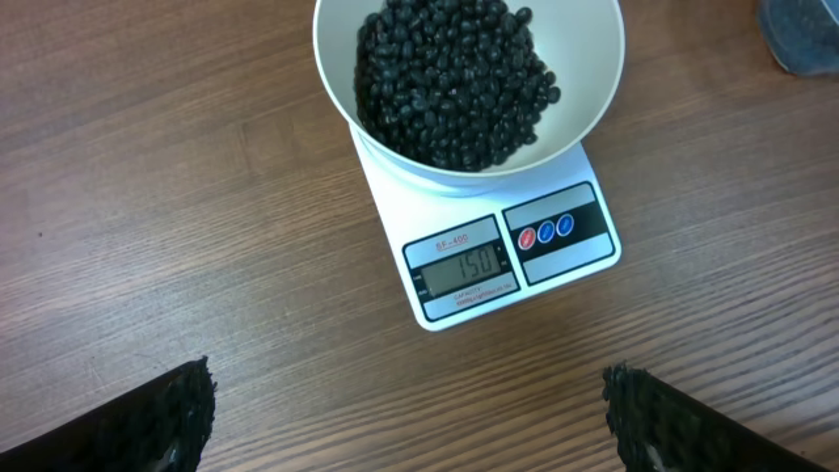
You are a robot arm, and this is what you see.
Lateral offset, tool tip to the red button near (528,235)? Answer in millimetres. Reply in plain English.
The horizontal offset in the image from the tool tip to the red button near (528,235) is 75 millimetres right.

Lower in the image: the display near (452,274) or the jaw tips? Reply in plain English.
In the image, the jaw tips appear lower than the display near (452,274).

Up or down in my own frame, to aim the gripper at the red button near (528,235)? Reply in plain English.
For pointing at the red button near (528,235), the required vertical shift in the gripper's own frame is down.

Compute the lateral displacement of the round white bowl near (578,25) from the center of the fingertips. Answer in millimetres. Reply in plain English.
Laterally, the round white bowl near (578,25) lies away from the gripper tips by 97 millimetres right.

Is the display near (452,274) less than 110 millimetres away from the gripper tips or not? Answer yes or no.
No

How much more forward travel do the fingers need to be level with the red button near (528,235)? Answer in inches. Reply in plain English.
Along the gripper's pointing direction, the red button near (528,235) lies ahead of the fingertips by 7.6 inches.

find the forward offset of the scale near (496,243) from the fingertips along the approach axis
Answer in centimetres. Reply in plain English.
Counting only the direction the gripper points, the scale near (496,243) is ahead of the jaw tips by 18.9 centimetres.

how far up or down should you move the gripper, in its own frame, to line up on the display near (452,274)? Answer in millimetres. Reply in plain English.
In the tool frame, the vertical correction needed to align with the display near (452,274) is 77 millimetres down.

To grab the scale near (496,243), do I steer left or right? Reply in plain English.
With respect to the fingers, the scale near (496,243) is located on the right.

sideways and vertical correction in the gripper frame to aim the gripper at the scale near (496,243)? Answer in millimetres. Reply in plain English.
To line the gripper up with the scale near (496,243) in its own frame, it should move 52 millimetres right and 60 millimetres down.

